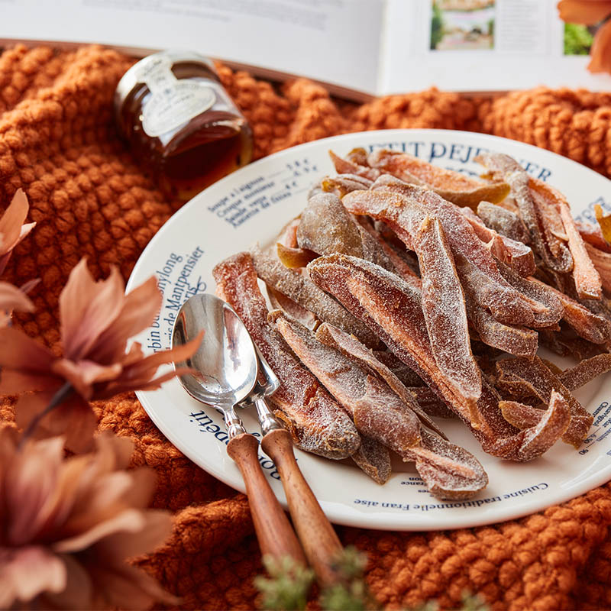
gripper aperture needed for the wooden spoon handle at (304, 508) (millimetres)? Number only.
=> 11
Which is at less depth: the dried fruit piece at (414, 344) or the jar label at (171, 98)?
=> dried fruit piece
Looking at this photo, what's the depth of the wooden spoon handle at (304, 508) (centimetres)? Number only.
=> 42.4
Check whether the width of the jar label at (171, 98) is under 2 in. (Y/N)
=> Y
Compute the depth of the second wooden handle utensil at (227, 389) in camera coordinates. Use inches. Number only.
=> 18.9
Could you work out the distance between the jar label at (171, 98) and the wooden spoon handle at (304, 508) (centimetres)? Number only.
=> 25.0
